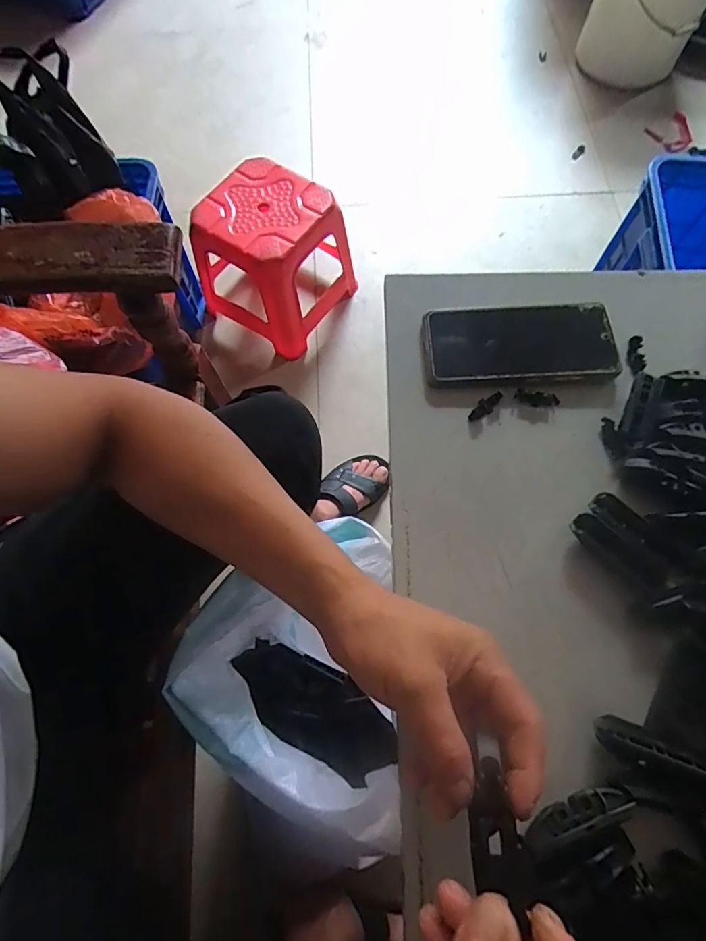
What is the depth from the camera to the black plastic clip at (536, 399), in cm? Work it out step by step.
Edges: (513, 396), (560, 402)
Actual size across the line of sight ≈ 4.0 cm
Size in pixels = √((560 - 513)² + (402 - 396)²) = 47 px
Focal length ≈ 470 px
Distance from the camera = focal length × actual size / size in pixels = 470 × 4.0 / 47 = 40.0 cm
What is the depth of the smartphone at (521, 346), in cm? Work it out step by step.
Edges: (422, 350), (614, 339)
Actual size across the line of sight ≈ 17.0 cm
Size in pixels = √((614 - 422)² + (350 - 339)²) = 192 px
Distance from the camera = focal length × actual size / size in pixels = 470 × 17.0 / 192 = 41.6 cm
